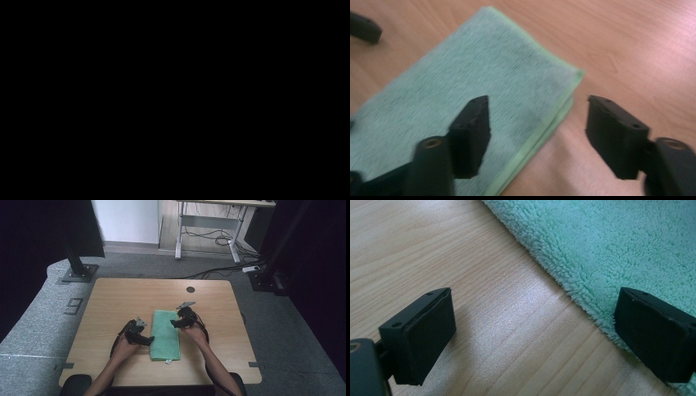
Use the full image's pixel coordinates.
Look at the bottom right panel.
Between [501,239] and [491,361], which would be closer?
[491,361]

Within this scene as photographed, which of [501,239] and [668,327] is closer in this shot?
[668,327]

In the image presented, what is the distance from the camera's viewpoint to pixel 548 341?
9.7 cm

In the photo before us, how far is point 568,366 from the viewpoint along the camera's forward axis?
0.092 meters

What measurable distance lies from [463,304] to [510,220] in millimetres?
58

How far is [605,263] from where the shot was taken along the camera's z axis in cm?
10.1

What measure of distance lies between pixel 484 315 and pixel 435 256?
0.179ft

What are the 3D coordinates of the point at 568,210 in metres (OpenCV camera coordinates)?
(0.028, -0.055, 0.111)

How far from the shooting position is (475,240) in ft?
0.404

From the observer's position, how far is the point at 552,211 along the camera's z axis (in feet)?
0.349

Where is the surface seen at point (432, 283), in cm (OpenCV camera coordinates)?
(-5.7, -0.9, 11.0)

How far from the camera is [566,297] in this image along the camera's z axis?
10.4 cm

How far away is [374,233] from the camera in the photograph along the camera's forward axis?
125mm

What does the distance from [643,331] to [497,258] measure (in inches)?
3.53

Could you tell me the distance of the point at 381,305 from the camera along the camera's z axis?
0.104 metres

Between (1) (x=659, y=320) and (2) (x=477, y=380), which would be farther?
(2) (x=477, y=380)

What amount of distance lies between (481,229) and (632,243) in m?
0.101
